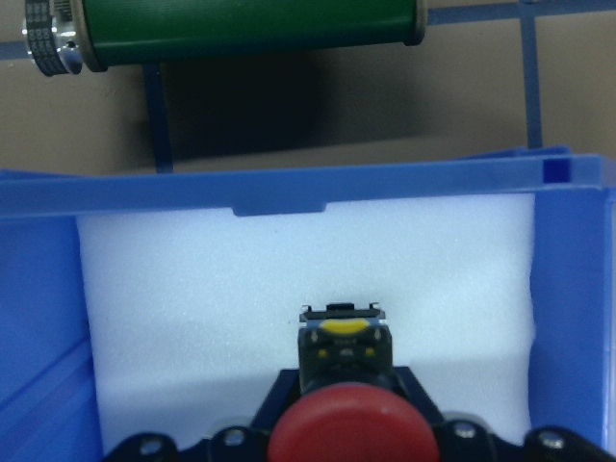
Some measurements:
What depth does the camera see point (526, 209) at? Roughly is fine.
26 cm
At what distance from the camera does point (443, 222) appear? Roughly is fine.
26 cm
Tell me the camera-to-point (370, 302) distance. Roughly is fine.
26 cm
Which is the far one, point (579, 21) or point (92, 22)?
Point (579, 21)
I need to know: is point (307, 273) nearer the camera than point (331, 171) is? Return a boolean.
False
